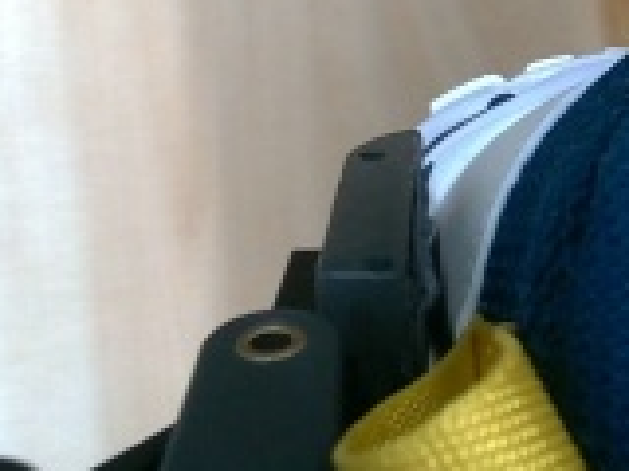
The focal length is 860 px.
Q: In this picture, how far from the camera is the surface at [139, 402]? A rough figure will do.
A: Approximately 33 cm.
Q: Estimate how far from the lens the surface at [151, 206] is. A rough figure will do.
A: Approximately 34 cm.
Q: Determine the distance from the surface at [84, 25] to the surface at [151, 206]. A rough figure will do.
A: Approximately 7 cm.
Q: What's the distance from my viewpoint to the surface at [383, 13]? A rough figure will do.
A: Approximately 36 cm.
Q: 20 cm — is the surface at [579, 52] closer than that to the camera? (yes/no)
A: No.
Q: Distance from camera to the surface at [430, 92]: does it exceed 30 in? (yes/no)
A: No.
